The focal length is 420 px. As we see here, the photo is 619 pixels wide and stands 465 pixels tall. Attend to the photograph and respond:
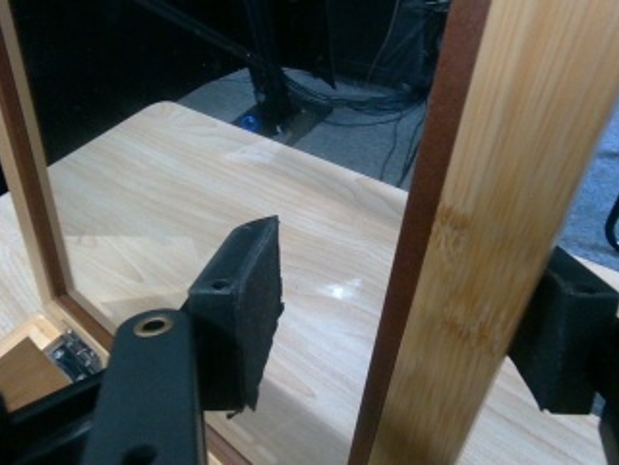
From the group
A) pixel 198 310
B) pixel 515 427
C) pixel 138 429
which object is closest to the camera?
pixel 138 429

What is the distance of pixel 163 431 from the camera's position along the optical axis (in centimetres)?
4.9

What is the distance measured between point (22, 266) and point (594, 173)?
4.414 ft

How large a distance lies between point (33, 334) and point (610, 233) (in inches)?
46.64

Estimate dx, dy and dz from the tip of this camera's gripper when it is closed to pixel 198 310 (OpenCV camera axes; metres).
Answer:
(-0.036, 0.007, -0.039)

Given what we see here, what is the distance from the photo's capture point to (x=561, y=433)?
22.3 cm

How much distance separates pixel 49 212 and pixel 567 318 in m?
0.228

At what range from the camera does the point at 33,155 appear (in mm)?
202

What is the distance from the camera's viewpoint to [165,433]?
1.94 inches

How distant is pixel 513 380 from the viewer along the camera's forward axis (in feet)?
0.809

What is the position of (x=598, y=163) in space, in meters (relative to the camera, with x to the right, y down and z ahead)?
(0.860, -0.205, 1.183)

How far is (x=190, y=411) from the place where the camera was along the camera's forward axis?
0.052 meters

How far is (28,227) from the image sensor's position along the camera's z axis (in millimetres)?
220

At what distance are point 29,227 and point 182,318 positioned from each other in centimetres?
19.1

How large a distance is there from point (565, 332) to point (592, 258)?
3.731 ft

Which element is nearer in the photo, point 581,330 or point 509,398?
point 581,330

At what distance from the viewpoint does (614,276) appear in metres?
0.280

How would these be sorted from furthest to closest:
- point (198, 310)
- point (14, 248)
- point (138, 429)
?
point (14, 248) → point (198, 310) → point (138, 429)

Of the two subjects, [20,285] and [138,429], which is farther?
[20,285]

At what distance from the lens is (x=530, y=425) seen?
228 mm

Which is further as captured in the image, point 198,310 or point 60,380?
point 60,380

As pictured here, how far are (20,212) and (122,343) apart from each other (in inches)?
7.62

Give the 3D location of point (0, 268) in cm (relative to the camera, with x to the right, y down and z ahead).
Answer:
(-27.2, 3.2, 39.1)

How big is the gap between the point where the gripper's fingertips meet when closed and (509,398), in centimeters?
18.8

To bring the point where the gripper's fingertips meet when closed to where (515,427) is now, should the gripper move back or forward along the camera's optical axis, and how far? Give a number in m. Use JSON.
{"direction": "forward", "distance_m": 0.118}

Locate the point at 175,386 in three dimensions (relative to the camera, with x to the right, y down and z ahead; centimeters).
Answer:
(-1.7, 2.0, 5.6)

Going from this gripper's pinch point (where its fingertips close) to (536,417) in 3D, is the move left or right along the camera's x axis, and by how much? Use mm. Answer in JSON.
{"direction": "right", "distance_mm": 113}
